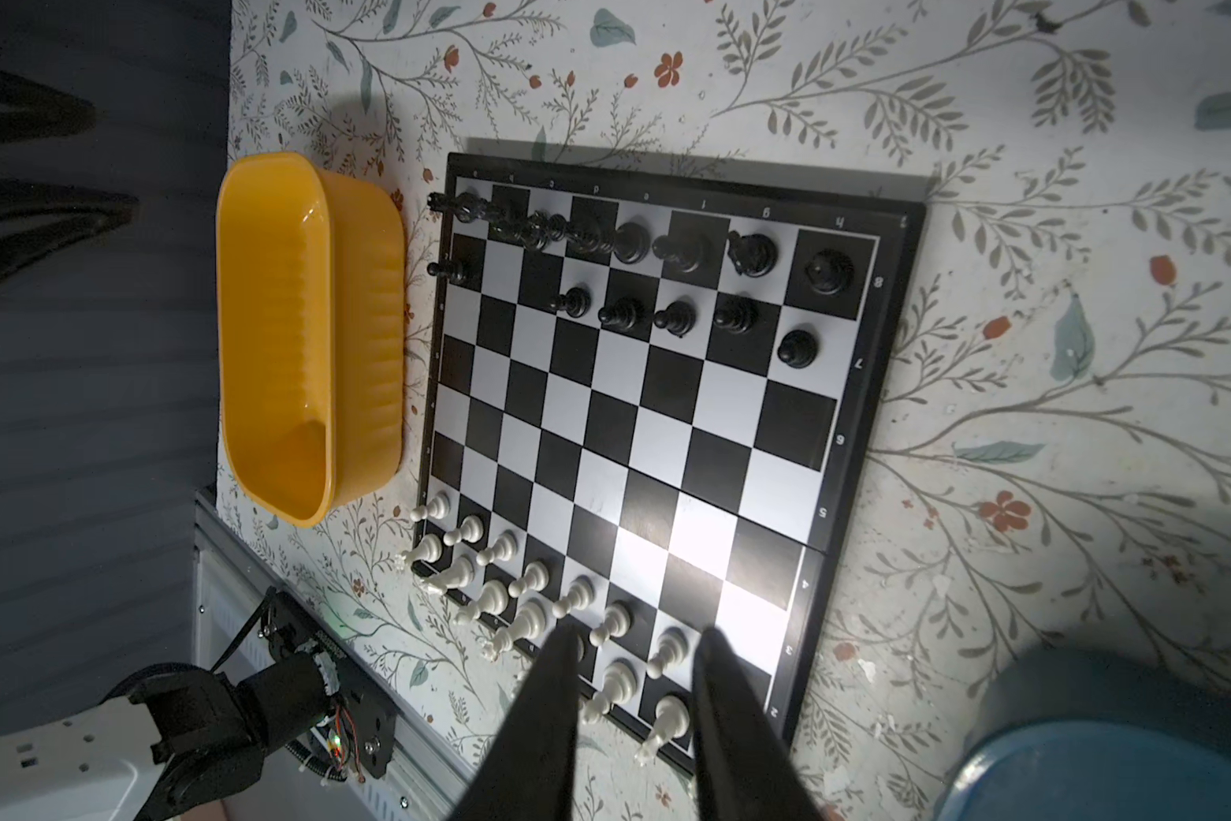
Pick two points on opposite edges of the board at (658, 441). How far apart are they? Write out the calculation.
Physical size ≈ 28.2 cm
Edges: (628, 731), (687, 179)
Apparent size = sqrt((687 - 628)^2 + (731 - 179)^2) = 555 px
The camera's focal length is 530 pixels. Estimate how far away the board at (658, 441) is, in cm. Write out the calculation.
Distance = focal length * physical size / apparent size = 530 * 28.2 / 555 = 26.9 cm
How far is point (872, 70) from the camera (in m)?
0.224
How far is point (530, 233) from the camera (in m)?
0.292
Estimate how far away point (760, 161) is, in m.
0.253
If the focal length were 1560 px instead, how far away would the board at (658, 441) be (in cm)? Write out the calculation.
Distance = focal length * physical size / apparent size = 1560 * 28.2 / 555 = 79.3 cm
